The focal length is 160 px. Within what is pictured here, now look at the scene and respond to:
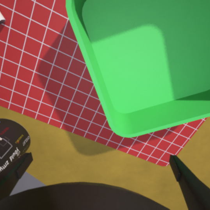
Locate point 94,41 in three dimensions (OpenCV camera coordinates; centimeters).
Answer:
(-1.3, -8.4, 21.0)

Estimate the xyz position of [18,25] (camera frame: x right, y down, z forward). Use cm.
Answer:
(-10.9, -10.1, 20.9)

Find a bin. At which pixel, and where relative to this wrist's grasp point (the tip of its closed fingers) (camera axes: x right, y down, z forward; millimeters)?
[166,58], offset (89, -100, 106)

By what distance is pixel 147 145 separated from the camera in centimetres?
27.9

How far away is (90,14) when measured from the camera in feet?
0.647

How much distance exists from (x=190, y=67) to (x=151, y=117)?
0.091 metres

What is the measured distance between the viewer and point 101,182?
319 mm

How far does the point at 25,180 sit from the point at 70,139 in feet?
5.170

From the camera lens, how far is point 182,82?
227 millimetres

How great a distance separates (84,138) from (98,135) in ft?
0.084

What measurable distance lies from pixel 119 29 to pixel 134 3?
0.112 feet

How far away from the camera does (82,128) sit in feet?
0.882

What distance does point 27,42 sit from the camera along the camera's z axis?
0.217 m

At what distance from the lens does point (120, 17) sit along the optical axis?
7.76 inches

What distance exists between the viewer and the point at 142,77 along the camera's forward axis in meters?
0.227
